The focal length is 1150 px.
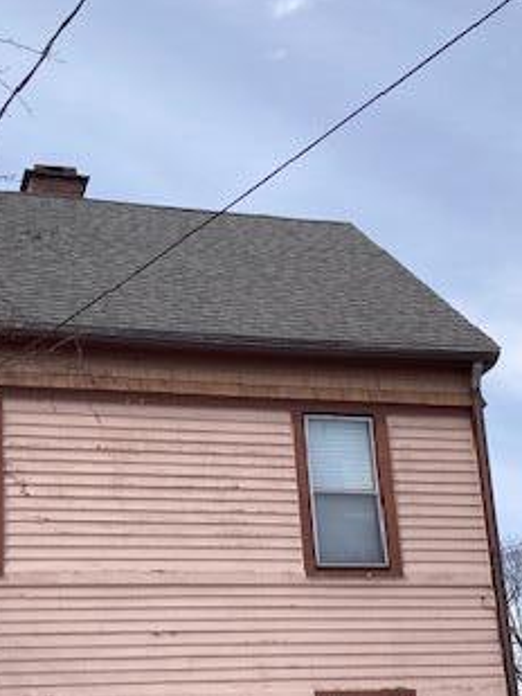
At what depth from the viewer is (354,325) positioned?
1245 centimetres

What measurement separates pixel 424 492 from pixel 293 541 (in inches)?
61.7

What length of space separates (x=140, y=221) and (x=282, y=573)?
18.9 feet

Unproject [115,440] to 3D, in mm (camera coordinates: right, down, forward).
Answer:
(-1402, 887, 11052)

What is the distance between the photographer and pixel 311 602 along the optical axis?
10936mm

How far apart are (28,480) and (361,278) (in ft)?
17.4

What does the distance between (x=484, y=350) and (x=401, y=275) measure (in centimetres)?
234

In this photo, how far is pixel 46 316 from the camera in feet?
37.2

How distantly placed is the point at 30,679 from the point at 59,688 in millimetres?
272

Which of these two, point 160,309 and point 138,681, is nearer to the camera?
point 138,681

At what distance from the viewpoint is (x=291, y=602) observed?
428 inches

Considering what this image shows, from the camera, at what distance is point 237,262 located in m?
14.0

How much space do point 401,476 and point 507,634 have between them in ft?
6.23

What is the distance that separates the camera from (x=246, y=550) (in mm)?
10974

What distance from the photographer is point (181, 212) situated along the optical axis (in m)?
15.6

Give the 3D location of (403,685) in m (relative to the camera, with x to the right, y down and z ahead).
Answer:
(1.38, 3.24, 10.86)

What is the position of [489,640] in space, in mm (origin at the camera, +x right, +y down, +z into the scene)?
(2294, 2924, 11396)

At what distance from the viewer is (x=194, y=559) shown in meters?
10.8

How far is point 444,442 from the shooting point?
12.2m
